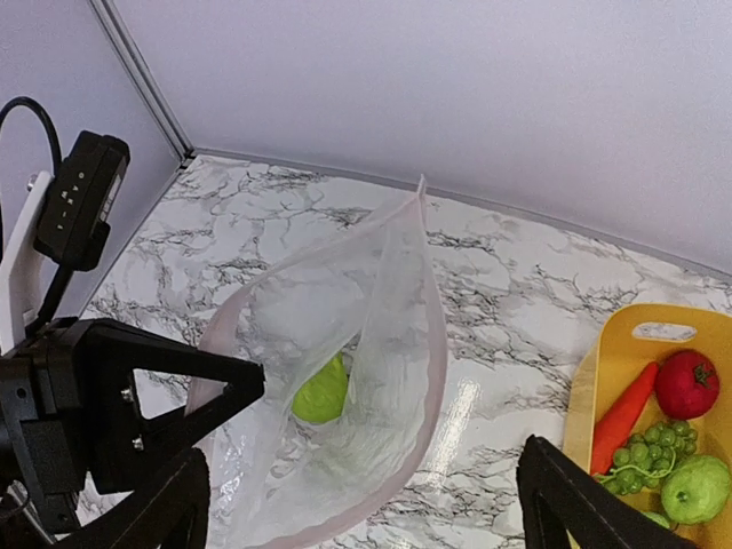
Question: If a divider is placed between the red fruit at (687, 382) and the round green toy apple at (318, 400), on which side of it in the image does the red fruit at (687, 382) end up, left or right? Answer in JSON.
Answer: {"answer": "right"}

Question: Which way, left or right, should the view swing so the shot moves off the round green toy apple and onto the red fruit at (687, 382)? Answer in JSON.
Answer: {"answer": "right"}

